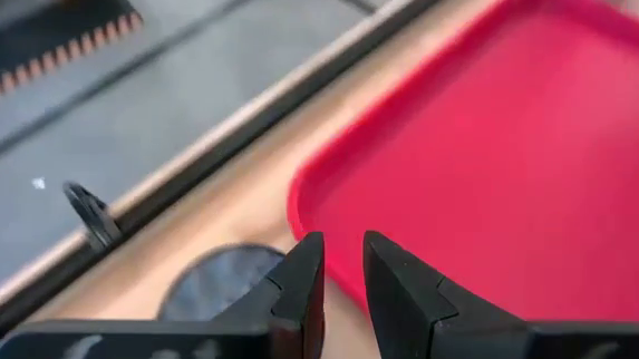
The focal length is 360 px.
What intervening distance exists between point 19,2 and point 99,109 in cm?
102.0

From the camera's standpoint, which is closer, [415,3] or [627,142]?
[627,142]

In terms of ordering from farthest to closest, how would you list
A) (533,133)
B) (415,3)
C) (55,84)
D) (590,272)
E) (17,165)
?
(55,84)
(17,165)
(415,3)
(533,133)
(590,272)

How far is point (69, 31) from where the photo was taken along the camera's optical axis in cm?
181.5

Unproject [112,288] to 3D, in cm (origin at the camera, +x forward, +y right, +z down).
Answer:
(30.9, -18.1, 9.5)

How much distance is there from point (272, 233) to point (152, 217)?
0.118 metres

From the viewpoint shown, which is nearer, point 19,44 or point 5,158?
point 5,158

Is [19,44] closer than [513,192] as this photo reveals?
No

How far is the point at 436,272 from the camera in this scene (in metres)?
0.078

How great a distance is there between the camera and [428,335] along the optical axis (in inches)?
2.38

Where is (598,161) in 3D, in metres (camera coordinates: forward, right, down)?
(0.347, 0.267, -0.018)

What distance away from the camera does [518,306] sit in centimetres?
28.5

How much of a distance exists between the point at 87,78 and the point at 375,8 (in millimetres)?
1404

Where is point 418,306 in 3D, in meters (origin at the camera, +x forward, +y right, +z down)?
(0.064, 0.018, 0.023)

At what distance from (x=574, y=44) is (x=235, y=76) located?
1.389 m

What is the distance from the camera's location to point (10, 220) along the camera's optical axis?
1313 mm

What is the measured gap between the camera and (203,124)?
4.839 ft

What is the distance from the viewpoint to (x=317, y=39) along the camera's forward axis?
5.566 feet

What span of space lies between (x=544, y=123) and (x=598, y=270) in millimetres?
152

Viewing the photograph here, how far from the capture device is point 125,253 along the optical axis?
1.061 feet

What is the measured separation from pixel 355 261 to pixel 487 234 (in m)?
0.119

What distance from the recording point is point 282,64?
1626 mm

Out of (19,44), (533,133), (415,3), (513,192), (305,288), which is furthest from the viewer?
(19,44)
